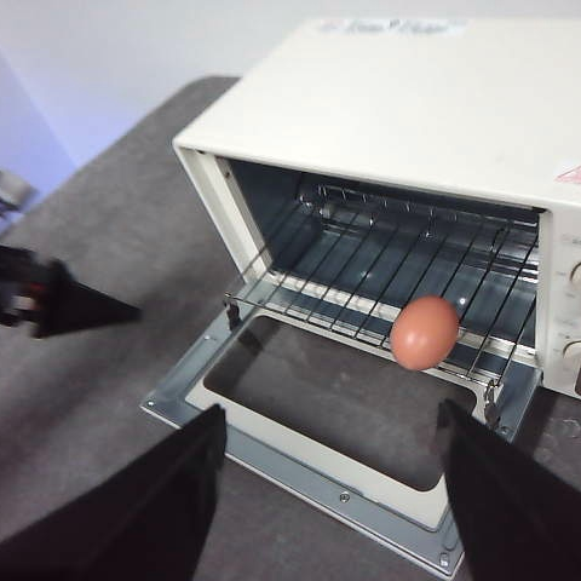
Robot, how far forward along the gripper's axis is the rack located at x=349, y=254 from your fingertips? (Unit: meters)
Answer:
0.425m
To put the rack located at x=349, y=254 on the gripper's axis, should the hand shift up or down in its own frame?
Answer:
down
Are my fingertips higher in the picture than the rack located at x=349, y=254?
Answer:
no
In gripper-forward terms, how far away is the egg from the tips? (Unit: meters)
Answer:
0.230m
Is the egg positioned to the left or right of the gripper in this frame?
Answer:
right
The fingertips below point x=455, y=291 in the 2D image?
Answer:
yes
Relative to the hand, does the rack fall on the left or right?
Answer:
right
